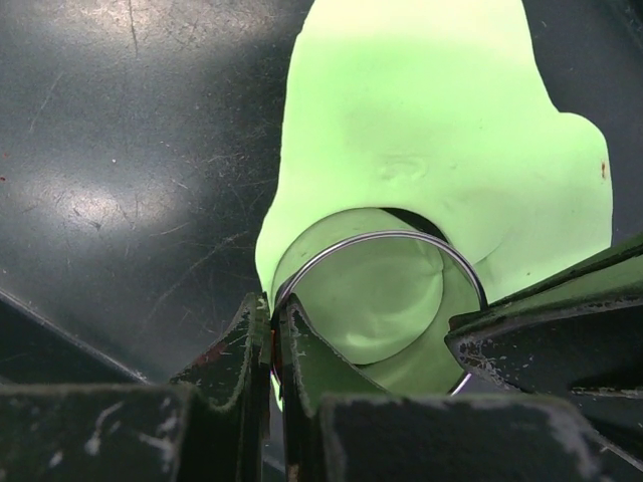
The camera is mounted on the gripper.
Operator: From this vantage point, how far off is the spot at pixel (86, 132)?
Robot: 13.4 cm
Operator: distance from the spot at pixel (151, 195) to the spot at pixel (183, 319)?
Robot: 4.9 cm
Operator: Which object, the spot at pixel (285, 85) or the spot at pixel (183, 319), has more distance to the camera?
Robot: the spot at pixel (183, 319)
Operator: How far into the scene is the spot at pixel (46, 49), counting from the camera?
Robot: 12.4 cm
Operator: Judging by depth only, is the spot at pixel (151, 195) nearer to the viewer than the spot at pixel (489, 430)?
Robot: no
